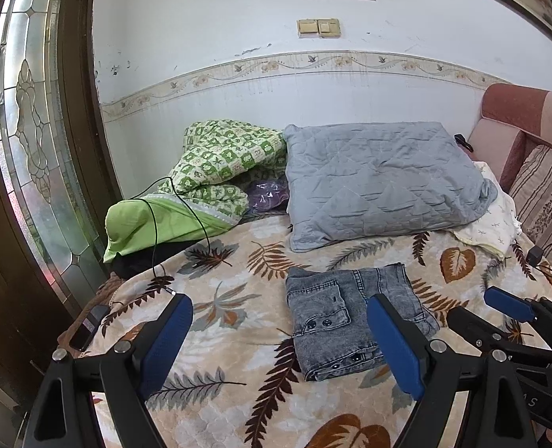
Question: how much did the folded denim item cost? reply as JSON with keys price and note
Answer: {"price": null, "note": "can't tell the price from the photo"}

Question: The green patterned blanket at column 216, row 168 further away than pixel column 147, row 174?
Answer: No.

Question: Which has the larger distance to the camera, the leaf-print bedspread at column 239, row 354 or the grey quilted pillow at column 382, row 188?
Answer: The grey quilted pillow is further away.

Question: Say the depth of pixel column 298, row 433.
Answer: 0.228 m from the camera.

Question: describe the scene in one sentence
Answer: Black and blue gripper fingers reach over a bed or sofa with a leaf-print cover, where folded denim lies in front of a grey quilted pillow and a bundle of green patterned fabric, with a leaded glass panel on the left.

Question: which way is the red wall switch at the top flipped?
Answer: The switch is beige, not red.

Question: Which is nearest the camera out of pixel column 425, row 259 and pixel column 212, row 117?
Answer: That's pixel column 425, row 259.

